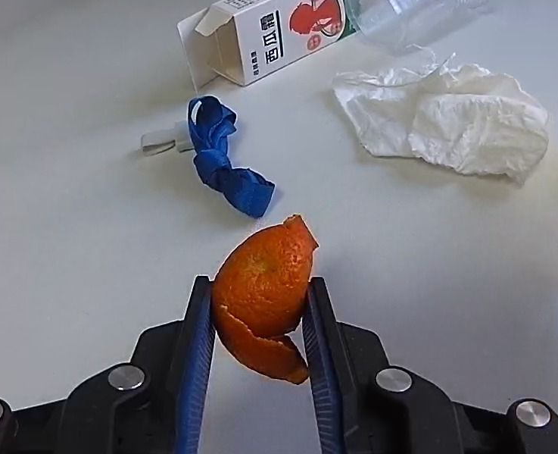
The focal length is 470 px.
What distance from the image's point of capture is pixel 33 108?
0.299m

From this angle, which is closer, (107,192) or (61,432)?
(61,432)

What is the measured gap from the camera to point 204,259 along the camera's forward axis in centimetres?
19.6

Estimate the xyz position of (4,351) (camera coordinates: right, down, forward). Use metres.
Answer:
(-0.121, 0.059, 0.177)

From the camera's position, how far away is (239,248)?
122mm

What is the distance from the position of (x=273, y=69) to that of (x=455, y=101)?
11.5 centimetres

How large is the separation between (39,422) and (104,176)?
184 mm

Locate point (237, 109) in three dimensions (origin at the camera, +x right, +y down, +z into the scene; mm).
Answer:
(-24, -67, 258)

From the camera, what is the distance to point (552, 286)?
162 millimetres

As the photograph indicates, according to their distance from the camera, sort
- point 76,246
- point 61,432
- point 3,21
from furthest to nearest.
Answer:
point 3,21 > point 76,246 > point 61,432

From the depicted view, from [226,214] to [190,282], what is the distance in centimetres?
3.7

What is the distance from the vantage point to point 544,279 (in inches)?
6.46

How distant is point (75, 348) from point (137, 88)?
18.3 cm

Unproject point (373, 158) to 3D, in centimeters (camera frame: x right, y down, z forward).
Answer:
(4.6, -3.3, 22.0)

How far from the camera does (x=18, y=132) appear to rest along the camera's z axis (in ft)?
0.929

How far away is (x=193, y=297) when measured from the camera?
11.2cm

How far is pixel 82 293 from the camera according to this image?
19.3cm

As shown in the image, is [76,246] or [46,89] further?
[46,89]

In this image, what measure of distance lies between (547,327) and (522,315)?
1.2cm

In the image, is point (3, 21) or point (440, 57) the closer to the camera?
point (440, 57)

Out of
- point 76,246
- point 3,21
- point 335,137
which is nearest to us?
point 76,246

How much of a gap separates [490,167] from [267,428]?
145 mm

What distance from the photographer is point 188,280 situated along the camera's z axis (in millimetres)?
191
